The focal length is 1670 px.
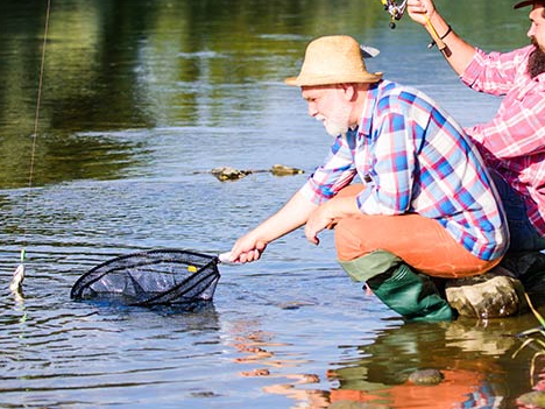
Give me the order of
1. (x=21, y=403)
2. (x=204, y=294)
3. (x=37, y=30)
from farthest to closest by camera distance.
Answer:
1. (x=37, y=30)
2. (x=204, y=294)
3. (x=21, y=403)

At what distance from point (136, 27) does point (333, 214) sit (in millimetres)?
11398

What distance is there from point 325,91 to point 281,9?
13.3m

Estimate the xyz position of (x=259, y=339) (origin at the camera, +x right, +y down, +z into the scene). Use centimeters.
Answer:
(-5, 56, 700)

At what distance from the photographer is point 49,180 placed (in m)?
10.1

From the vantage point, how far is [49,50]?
16.2 m

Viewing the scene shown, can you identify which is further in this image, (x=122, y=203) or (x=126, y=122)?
(x=126, y=122)

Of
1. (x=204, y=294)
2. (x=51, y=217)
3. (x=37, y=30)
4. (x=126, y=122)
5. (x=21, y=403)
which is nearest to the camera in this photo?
(x=21, y=403)

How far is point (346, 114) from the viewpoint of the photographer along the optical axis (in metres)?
6.65

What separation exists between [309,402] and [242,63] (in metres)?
9.26

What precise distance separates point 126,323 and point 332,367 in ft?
3.49

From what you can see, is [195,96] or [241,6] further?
[241,6]

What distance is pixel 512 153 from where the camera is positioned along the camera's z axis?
724cm

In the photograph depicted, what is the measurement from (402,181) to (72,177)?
3.92 m

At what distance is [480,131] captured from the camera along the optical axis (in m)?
7.35

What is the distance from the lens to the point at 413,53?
51.8 feet

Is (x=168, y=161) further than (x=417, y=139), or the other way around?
(x=168, y=161)

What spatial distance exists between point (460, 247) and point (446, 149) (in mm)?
446

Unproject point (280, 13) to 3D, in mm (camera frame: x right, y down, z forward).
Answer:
(85, -2219, 19341)

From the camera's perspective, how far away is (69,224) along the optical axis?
8.97 meters

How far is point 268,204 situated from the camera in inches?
373

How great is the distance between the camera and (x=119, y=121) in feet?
40.1

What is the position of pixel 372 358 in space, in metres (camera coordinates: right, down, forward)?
(0.40, 0.62, 6.71)
